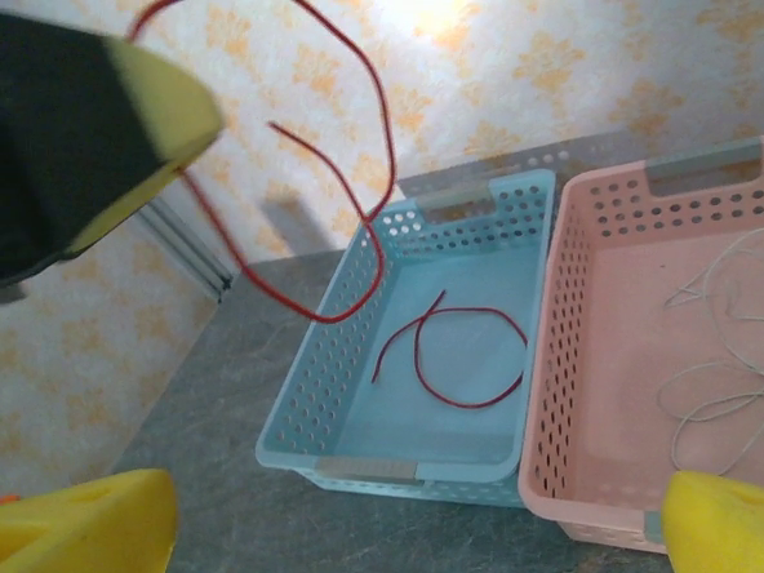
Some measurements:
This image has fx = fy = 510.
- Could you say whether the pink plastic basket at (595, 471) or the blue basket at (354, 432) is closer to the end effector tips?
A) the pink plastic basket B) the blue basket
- A
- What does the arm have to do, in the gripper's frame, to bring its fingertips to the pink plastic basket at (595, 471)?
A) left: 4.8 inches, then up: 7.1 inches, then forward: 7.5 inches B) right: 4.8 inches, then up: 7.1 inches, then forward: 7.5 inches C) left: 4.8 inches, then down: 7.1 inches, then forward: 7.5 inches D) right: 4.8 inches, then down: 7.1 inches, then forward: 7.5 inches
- D
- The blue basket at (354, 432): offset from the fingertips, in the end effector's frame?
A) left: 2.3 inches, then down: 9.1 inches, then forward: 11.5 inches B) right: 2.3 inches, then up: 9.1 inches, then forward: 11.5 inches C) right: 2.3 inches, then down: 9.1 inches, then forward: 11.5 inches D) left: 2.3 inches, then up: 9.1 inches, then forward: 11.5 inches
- A
